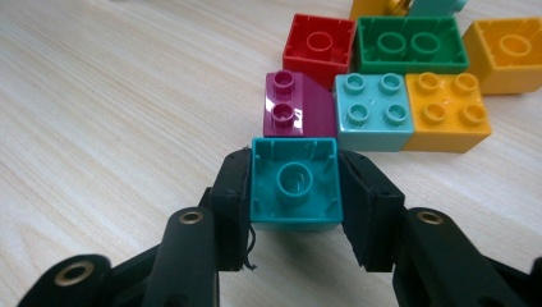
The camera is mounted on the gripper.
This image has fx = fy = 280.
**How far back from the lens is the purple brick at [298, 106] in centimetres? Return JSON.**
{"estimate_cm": 9.6}

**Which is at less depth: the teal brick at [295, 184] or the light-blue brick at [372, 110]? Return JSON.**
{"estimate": "teal brick"}

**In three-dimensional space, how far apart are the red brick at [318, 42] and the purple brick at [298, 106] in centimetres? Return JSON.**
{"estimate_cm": 6.5}

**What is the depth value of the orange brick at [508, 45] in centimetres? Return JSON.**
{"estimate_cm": 13.5}

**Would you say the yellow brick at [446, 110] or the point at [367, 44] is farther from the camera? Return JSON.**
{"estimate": "point at [367, 44]"}

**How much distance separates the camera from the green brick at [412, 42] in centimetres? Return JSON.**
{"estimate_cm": 13.4}

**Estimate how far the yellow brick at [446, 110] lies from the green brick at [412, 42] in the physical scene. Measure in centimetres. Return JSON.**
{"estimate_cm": 4.0}

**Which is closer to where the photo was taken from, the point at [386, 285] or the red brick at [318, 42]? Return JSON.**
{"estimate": "point at [386, 285]"}

